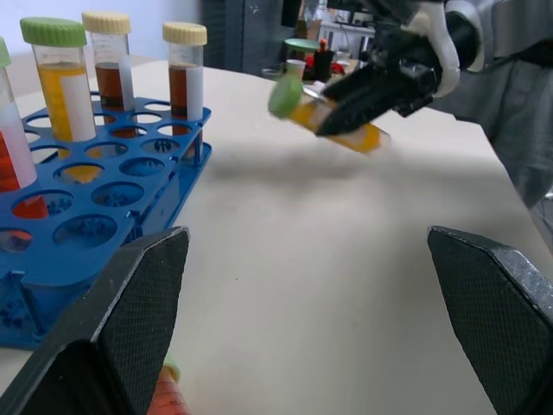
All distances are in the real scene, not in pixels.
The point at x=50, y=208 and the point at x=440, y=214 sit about 29cm from each other.
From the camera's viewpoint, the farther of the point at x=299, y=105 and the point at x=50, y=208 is the point at x=299, y=105.
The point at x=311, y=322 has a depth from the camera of 19cm.
